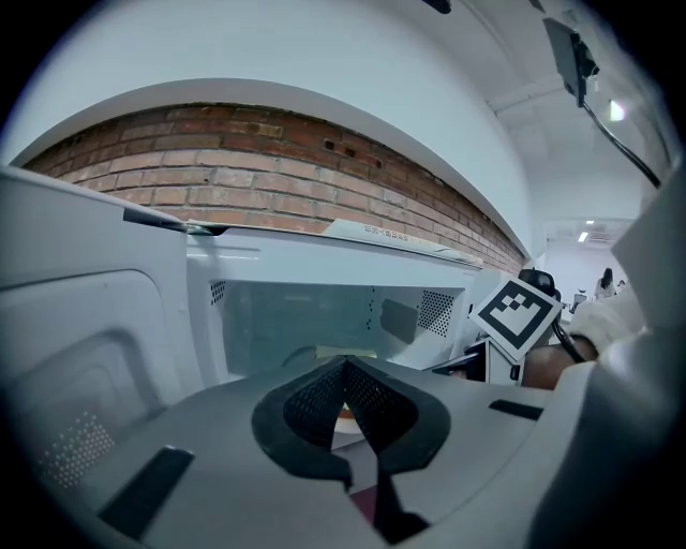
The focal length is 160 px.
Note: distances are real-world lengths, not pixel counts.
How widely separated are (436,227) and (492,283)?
22.94 inches

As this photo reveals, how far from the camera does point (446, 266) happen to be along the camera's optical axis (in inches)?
6.42

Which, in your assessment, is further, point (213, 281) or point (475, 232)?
point (475, 232)

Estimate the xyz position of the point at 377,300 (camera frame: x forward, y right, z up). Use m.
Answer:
(0.382, 0.080, -0.059)

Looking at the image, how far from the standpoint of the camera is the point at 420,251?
5.78 inches

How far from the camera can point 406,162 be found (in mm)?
569

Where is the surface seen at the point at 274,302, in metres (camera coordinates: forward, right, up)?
(0.335, -0.151, -0.058)

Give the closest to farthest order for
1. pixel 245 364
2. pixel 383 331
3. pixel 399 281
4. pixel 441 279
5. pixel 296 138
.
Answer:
pixel 399 281 < pixel 441 279 < pixel 245 364 < pixel 383 331 < pixel 296 138

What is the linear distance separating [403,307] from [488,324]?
19.0 cm

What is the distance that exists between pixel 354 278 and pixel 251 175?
459 mm

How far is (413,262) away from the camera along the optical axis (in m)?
0.138

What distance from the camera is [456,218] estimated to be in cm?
74.6

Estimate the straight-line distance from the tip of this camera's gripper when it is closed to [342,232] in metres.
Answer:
0.093

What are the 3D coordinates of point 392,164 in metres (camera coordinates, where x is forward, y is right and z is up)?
(0.545, 0.188, 0.436)

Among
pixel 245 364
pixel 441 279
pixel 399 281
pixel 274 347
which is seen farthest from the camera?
pixel 274 347

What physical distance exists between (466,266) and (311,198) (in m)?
0.426

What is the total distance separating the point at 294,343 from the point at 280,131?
595 mm

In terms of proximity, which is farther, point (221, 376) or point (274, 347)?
point (274, 347)

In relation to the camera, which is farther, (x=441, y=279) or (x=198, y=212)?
(x=198, y=212)

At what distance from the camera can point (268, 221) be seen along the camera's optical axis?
0.407 meters

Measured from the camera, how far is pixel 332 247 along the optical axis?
0.106 meters

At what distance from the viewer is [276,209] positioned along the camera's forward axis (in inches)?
16.14

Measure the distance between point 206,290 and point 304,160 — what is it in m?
0.495

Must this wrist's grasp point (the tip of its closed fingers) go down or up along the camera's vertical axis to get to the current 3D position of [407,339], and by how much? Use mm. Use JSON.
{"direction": "down", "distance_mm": 66}

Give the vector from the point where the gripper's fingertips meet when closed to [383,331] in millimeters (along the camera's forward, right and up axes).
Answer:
(241, 79, -72)

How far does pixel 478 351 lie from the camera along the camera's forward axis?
11.5 cm

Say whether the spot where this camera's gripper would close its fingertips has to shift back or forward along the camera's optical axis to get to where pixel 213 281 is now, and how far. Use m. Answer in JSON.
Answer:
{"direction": "back", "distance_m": 0.028}
